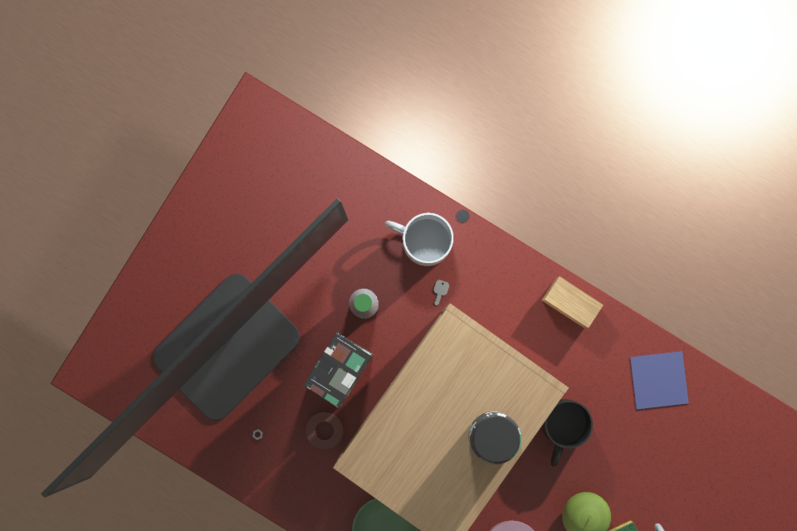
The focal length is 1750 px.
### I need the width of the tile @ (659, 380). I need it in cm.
9 centimetres

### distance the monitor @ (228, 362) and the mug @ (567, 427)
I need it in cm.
60 centimetres

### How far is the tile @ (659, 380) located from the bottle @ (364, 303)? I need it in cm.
54 centimetres

